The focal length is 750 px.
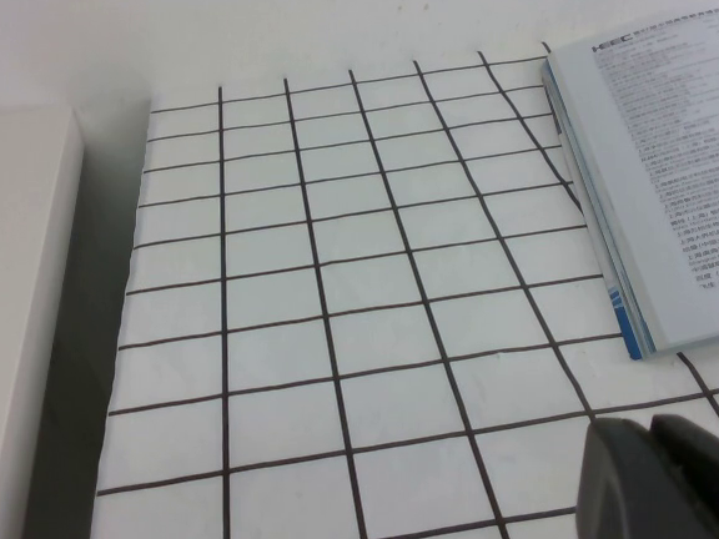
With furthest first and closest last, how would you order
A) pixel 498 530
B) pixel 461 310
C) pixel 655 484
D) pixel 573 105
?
pixel 573 105 > pixel 461 310 > pixel 498 530 > pixel 655 484

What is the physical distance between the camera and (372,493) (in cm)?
30.5

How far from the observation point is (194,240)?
0.452 meters

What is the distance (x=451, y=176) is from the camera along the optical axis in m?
0.484

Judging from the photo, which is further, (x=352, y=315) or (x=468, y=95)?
(x=468, y=95)

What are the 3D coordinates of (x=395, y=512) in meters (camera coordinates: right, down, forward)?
(0.014, 0.096, 0.298)

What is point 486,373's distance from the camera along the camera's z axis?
1.151 feet

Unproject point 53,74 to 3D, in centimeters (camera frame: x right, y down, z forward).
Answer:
(-23.7, -15.1, 58.6)

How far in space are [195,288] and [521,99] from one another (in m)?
0.285

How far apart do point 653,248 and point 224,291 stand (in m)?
0.228

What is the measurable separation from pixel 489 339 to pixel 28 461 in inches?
8.98

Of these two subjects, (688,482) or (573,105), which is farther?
(573,105)

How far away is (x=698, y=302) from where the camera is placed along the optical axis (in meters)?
0.367

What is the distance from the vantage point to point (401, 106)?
562 mm

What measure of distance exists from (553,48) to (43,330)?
1.456 ft

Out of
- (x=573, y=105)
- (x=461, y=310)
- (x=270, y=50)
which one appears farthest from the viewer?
(x=270, y=50)

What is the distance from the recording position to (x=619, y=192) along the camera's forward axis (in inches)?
16.95

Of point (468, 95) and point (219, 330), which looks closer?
point (219, 330)

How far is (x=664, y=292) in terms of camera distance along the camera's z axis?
379 millimetres

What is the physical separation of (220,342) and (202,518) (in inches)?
3.97

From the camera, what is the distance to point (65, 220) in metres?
0.507

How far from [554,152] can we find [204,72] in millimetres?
283

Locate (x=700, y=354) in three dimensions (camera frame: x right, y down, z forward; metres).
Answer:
(0.157, 0.039, 0.352)
